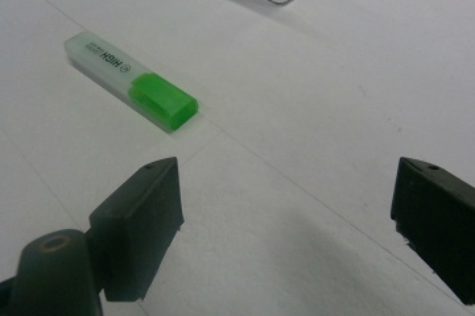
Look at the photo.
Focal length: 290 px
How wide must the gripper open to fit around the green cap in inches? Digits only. 0.9
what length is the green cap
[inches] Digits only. 1.7
